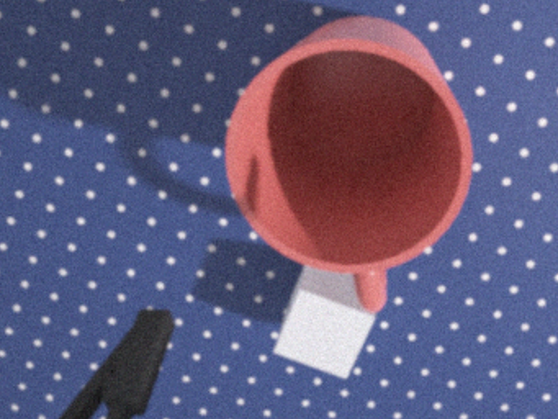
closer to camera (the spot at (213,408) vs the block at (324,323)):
the block at (324,323)
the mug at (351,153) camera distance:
263 mm
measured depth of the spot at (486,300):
286 mm
